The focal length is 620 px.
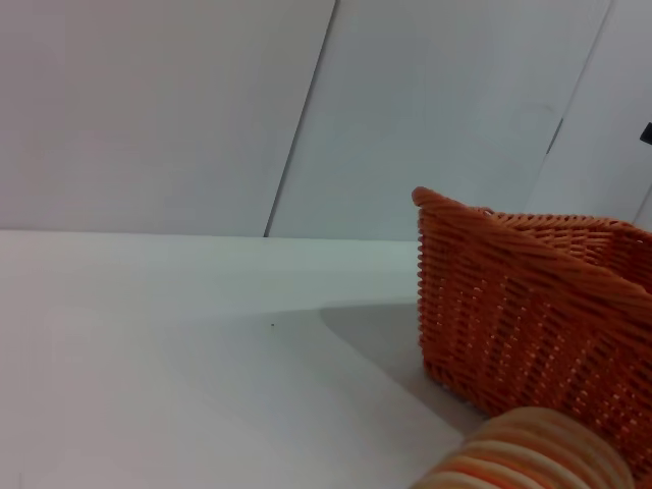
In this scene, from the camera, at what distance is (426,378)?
1.271ft

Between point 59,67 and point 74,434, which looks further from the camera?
point 59,67

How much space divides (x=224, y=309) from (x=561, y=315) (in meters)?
0.197

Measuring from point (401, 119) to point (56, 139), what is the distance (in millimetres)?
287

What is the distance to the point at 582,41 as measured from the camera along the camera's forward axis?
63.5 cm

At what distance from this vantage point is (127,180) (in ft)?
1.384

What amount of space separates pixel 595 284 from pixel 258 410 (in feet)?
0.541

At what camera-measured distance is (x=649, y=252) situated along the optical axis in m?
0.516

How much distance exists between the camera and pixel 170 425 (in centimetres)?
27.4

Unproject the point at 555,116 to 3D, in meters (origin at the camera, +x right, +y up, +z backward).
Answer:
(0.254, 0.141, -0.674)

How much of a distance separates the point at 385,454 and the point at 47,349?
16.9 centimetres

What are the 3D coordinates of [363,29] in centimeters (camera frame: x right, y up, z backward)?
(3.3, 16.6, -47.3)

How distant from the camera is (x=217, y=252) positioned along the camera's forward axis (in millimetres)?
466

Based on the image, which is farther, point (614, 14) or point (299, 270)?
point (614, 14)

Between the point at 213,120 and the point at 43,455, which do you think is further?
the point at 213,120

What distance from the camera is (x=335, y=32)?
1.513 ft

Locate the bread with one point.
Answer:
(542, 449)

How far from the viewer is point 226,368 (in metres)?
0.327
